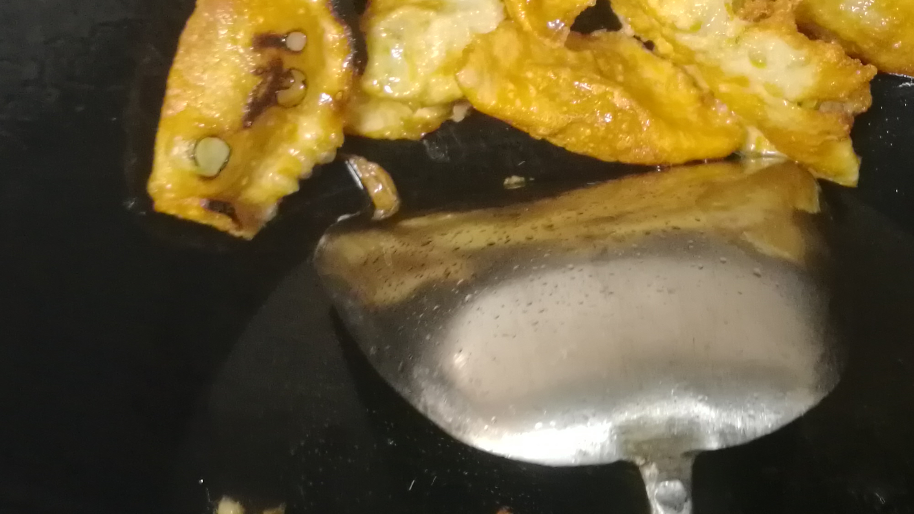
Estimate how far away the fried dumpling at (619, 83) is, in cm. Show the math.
Edges: (472, 43), (739, 147)
Real size ≈ 6.6 cm
Apparent size = sqrt((739 - 472)^2 + (147 - 43)^2) = 287 px
Focal length ≈ 1430 px
Distance from the camera = focal length * real size / apparent size = 1430 * 6.6 / 287 = 32.9 cm
